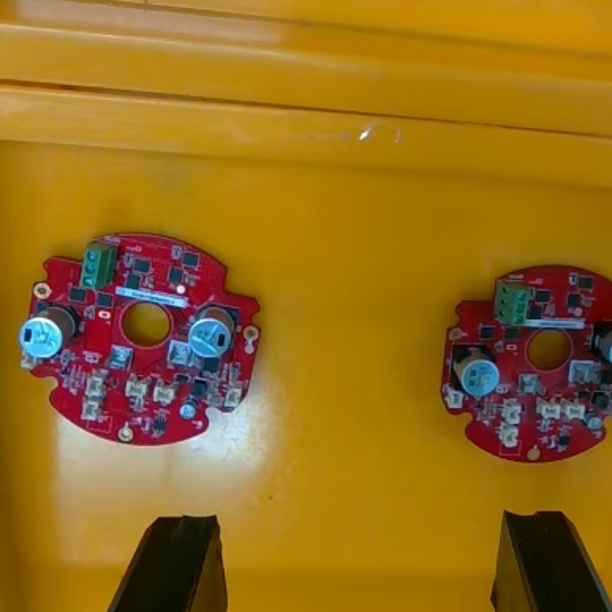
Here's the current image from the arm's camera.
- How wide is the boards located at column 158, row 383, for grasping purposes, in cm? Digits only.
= 9.3
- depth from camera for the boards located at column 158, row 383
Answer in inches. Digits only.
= 10.1
